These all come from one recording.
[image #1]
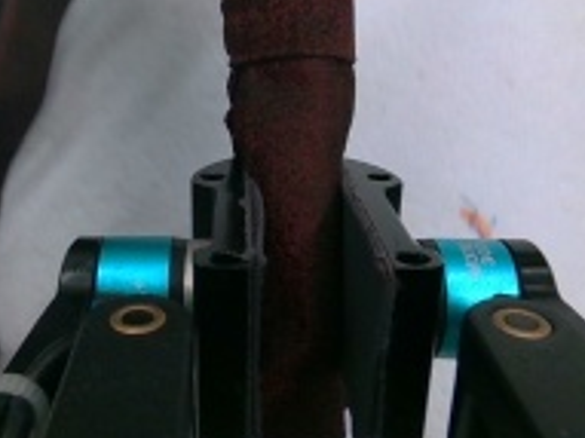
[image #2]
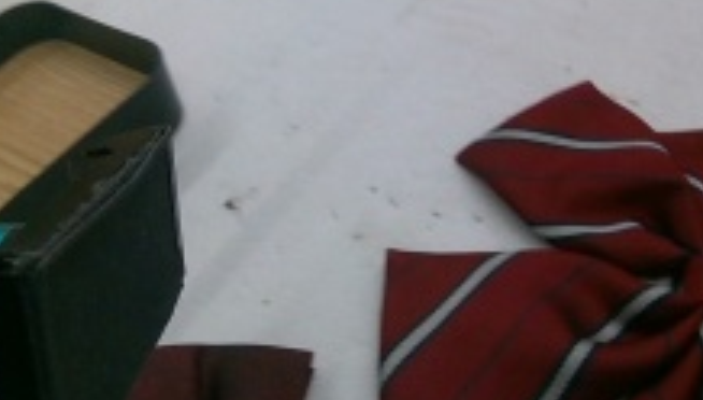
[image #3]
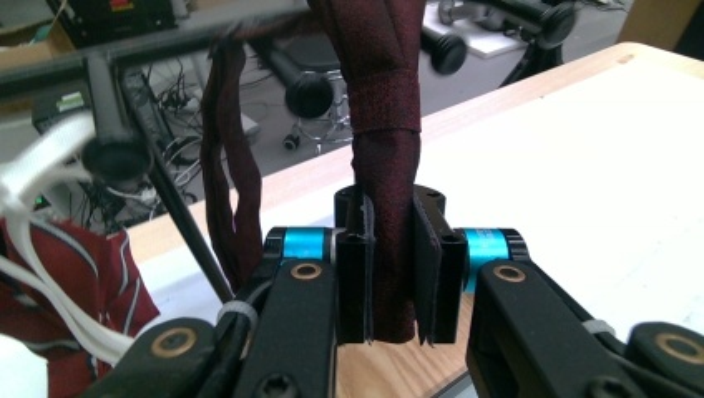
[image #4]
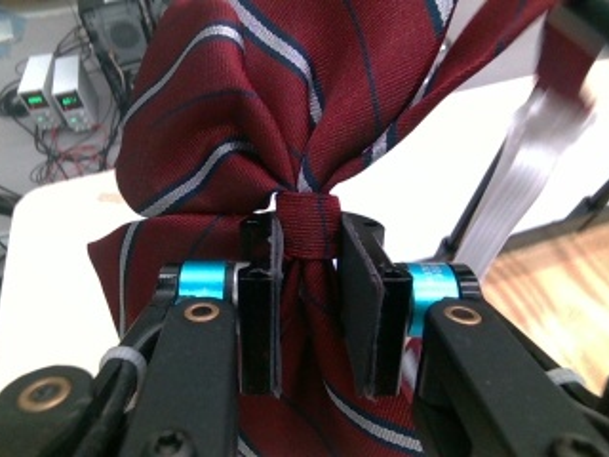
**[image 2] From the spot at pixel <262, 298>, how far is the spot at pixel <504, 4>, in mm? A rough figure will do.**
168

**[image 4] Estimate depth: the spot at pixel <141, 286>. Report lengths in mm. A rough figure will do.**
118

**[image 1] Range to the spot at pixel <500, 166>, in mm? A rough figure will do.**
156

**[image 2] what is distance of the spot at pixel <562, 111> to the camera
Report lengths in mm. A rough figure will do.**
248

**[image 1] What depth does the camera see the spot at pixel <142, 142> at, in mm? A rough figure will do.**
149

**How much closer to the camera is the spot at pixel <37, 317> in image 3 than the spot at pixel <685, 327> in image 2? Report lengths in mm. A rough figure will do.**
68

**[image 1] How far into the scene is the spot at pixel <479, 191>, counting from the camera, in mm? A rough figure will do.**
155

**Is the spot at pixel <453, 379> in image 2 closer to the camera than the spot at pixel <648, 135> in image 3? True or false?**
true

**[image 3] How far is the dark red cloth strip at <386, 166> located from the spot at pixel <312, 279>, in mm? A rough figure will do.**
35

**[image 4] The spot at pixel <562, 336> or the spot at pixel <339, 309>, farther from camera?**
spot at pixel <562, 336>

